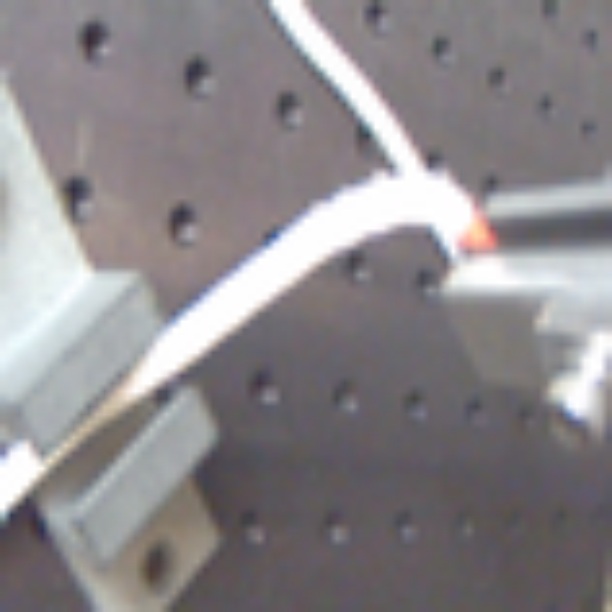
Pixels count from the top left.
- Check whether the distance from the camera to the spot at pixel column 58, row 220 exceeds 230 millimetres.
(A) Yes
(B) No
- B
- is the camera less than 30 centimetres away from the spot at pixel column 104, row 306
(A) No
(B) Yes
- B
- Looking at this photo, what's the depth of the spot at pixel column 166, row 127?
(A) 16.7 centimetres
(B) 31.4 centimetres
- A
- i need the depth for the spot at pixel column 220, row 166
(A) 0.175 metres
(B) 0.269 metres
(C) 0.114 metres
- A
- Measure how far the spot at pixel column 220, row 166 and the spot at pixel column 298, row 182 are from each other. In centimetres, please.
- 2.1 centimetres
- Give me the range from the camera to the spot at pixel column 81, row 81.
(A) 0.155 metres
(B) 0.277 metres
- A
